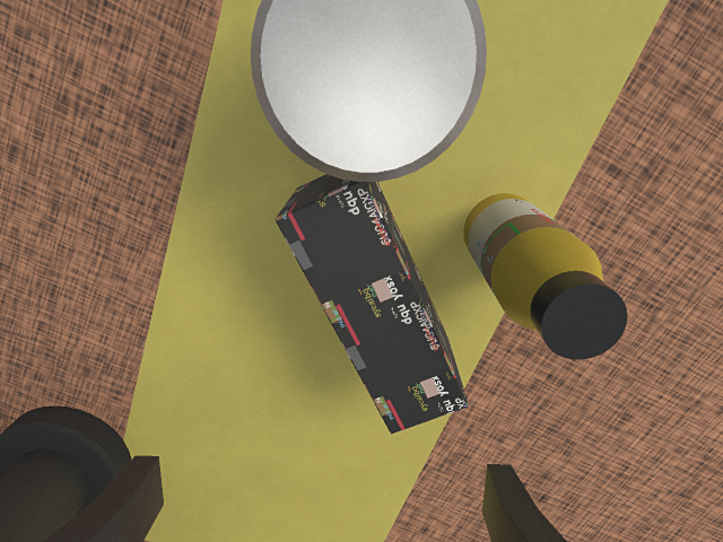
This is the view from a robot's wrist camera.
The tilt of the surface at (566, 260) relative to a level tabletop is 69 degrees.
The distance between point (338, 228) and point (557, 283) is 9.1 cm.
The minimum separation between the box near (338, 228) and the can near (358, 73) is 0.5 cm.
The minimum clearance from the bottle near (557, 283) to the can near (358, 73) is 5.6 cm.
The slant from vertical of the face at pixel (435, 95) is 90 degrees.
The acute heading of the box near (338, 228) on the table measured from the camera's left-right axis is 65 degrees.
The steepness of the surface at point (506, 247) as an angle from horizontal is 90 degrees.
